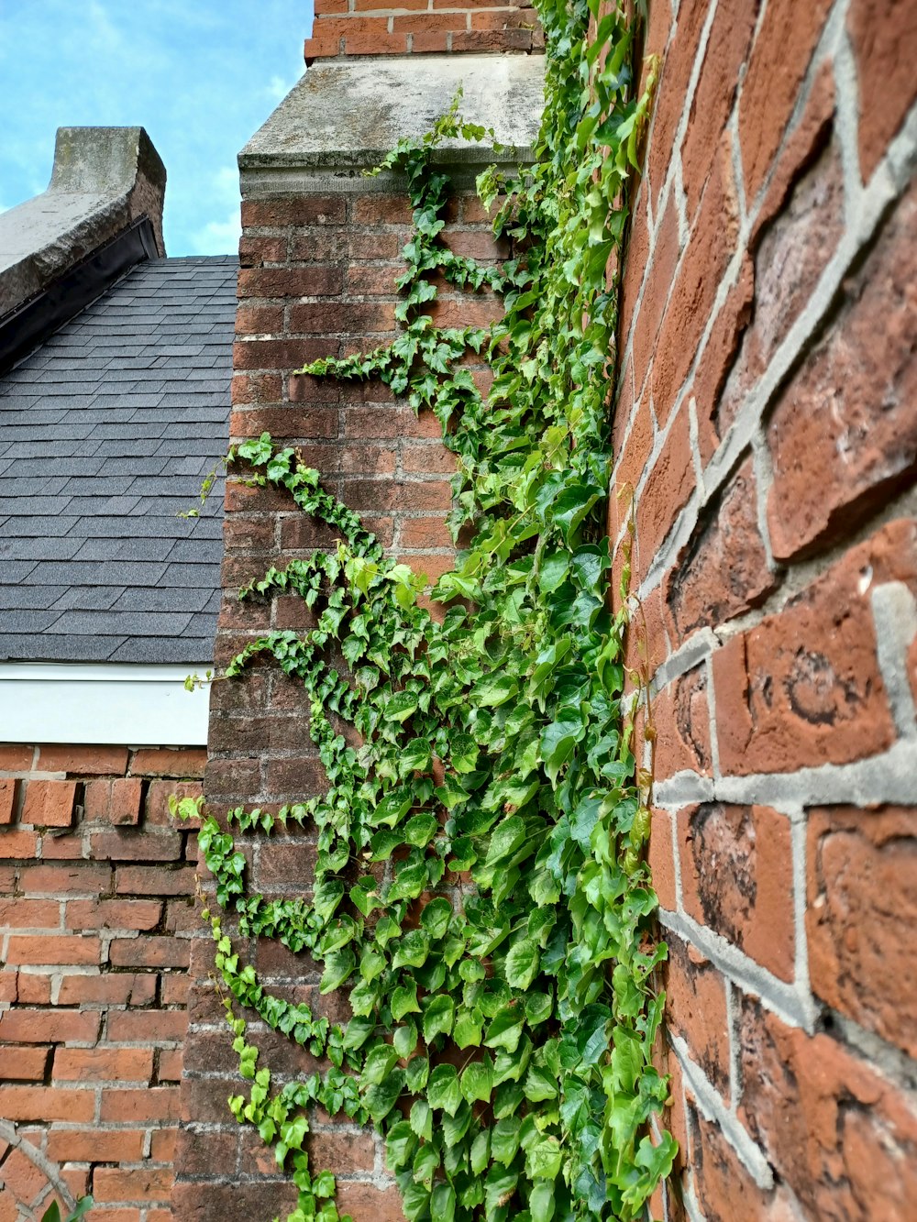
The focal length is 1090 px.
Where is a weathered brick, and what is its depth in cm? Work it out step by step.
Location: (788, 274)
Endpoints: (722, 435), (836, 149)
Size in pixels = √((836 - 722)² + (435 - 149)²) = 308 px
Physical size ≈ 12.0 cm
Distance = focal length · physical size / size in pixels = 1090 · 12.0 / 308 = 42.5 cm
